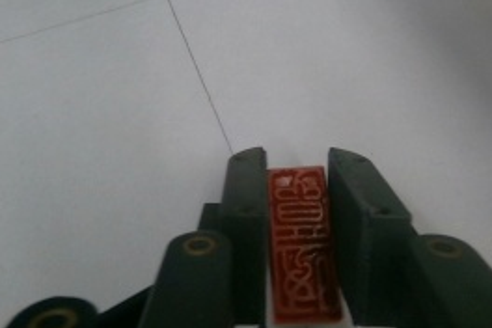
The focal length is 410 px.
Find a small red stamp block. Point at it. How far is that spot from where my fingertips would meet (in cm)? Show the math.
Where the fingertips would meet: pixel (292, 187), depth ≈ 11.2 cm
Small red stamp block: pixel (306, 295), depth ≈ 8.6 cm
Forward = object depth − fingertip depth = 8.6 − 11.2 = -2.6 cm
Right of the fingertips ≈ 0.1 cm
Down from the fingertips ≈ 2.1 cm
Straight-line distance = √(forward² + right² + down²) = √((-2.6)² + 0.1² + 2.1²) = 3.3 cm
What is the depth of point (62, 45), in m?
0.142
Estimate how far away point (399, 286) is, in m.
0.075
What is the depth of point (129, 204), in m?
0.119
